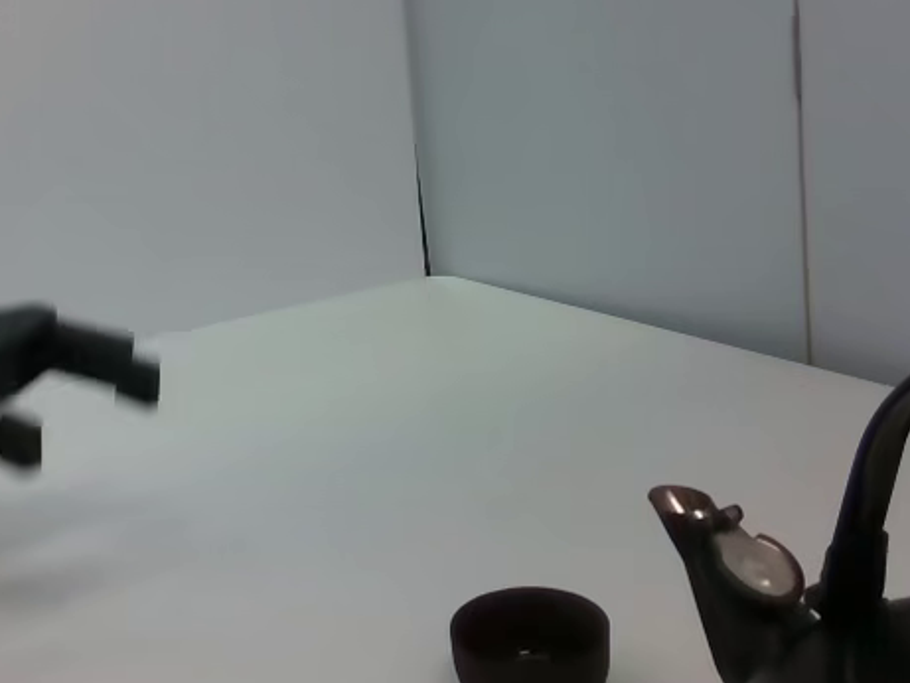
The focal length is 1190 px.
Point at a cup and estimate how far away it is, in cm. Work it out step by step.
Position in the image: (530, 654)
Endpoints: (453, 660), (608, 660)
Size in pixels = 608 - 453 = 155 px
Real size ≈ 4.9 cm
Depth = focal length × real size / size in pixels = 1190 × 4.9 / 155 = 37.6 cm
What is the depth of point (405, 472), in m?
0.61
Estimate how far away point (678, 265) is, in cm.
79.7
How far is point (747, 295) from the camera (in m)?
0.75
